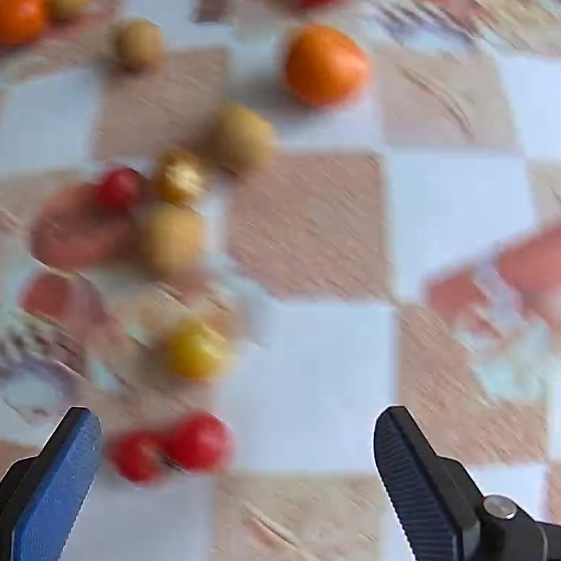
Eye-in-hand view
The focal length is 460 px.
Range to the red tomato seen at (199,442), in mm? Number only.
150
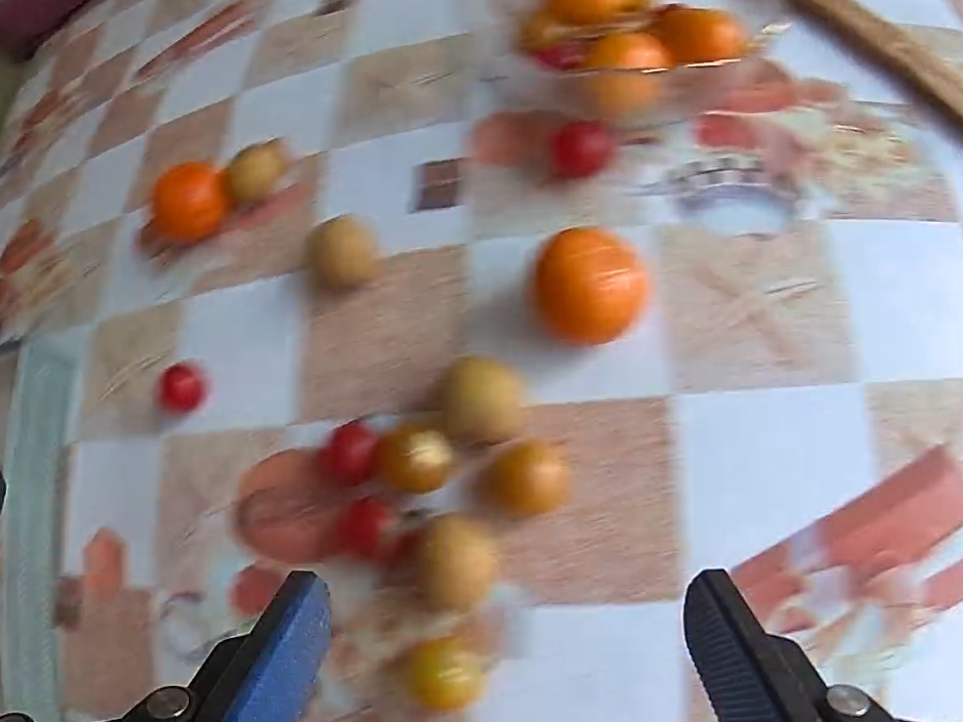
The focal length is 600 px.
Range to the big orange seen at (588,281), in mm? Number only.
169
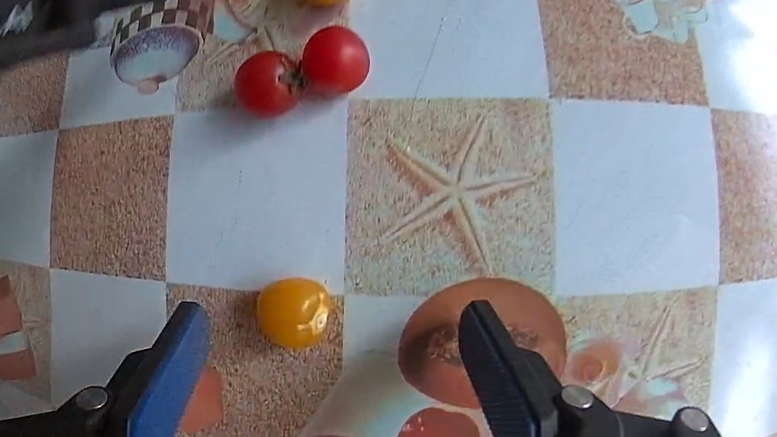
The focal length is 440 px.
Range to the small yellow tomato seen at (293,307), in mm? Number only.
123
